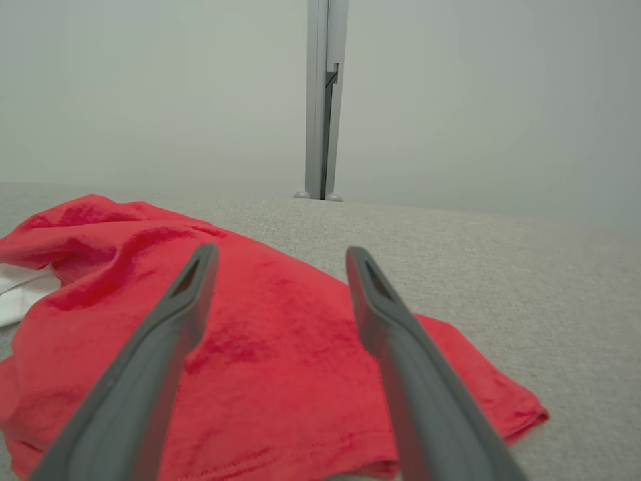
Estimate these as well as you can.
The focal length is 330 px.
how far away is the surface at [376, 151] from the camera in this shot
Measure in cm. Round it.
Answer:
Roughly 68 cm from the viewpoint.
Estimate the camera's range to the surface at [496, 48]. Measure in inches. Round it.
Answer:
Maybe 22 in.
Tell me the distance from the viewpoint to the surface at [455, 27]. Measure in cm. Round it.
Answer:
About 56 cm from the camera.
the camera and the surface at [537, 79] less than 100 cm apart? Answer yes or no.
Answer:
yes
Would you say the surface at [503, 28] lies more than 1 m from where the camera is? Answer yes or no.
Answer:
no
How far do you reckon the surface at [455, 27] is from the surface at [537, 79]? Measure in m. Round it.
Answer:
roughly 0.17 m
